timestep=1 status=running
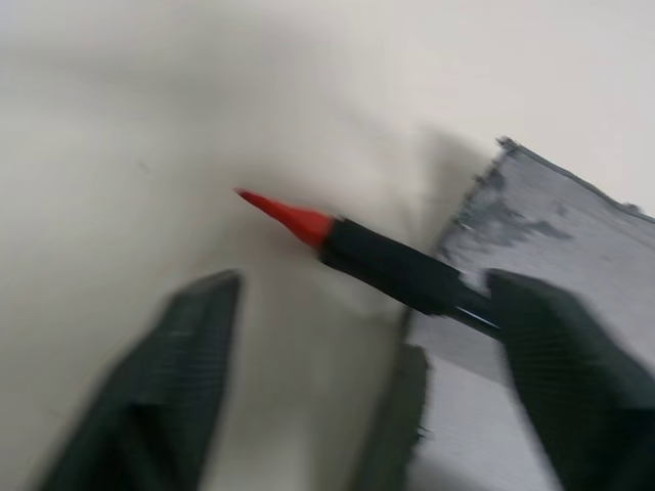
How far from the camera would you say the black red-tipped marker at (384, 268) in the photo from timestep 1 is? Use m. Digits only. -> 0.121
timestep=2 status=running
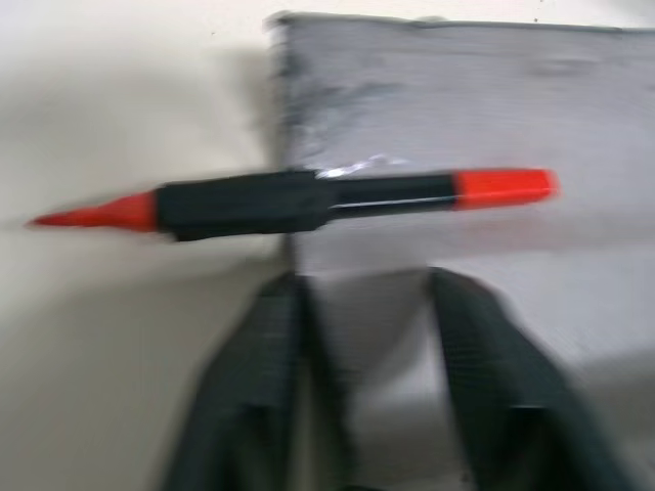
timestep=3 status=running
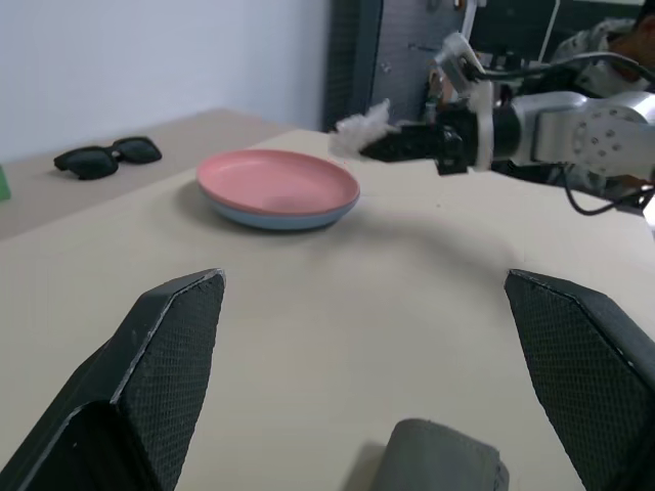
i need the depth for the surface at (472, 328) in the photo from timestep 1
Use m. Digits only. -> 0.128
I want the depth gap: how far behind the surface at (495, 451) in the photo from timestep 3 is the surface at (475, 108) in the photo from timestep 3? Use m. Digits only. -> 0.164
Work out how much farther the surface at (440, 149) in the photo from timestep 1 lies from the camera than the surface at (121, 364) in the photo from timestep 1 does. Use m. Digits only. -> 0.085
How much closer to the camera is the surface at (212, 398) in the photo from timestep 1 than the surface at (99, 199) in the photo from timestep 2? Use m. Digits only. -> 0.033
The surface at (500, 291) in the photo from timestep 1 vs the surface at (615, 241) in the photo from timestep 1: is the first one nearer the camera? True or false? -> true
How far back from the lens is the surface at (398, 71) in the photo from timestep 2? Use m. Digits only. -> 0.122
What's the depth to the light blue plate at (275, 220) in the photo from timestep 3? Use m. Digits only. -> 0.415
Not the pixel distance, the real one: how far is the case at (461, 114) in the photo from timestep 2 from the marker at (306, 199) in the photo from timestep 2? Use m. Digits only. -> 0.057
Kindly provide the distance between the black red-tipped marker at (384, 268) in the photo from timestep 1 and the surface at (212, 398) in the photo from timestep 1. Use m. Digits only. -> 0.063
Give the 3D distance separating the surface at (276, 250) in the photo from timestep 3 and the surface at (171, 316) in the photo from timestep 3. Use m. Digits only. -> 0.336
